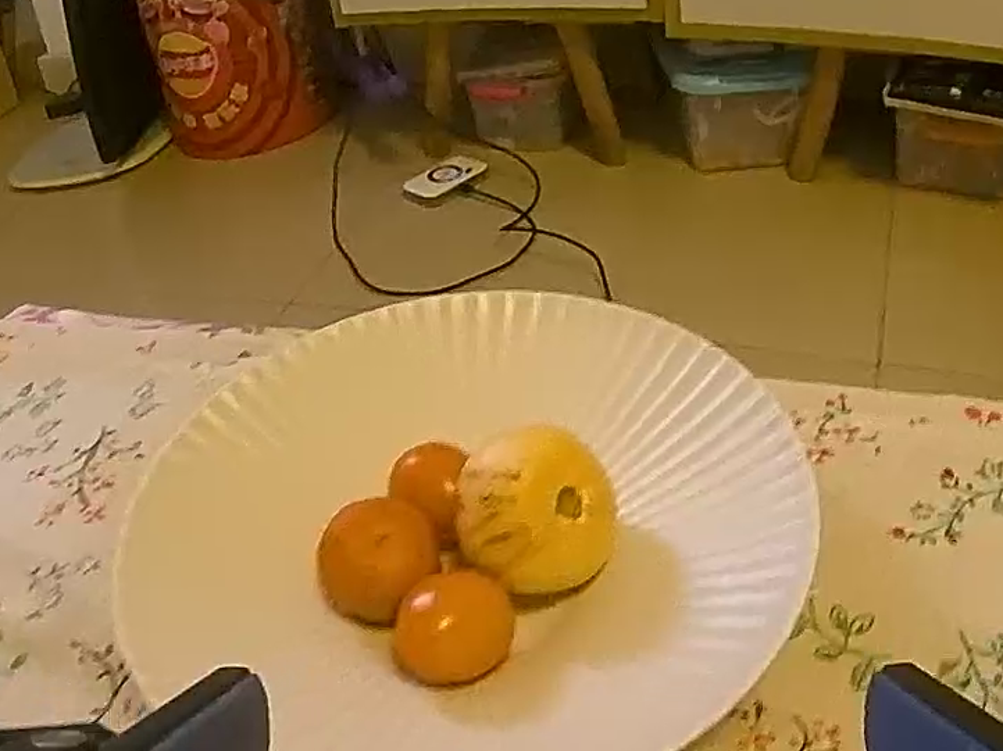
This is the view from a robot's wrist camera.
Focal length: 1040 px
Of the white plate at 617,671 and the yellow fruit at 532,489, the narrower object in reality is the yellow fruit.
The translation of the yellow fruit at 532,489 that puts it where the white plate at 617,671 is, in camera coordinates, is 2 centimeters to the right, 5 centimeters down and 1 centimeter back.
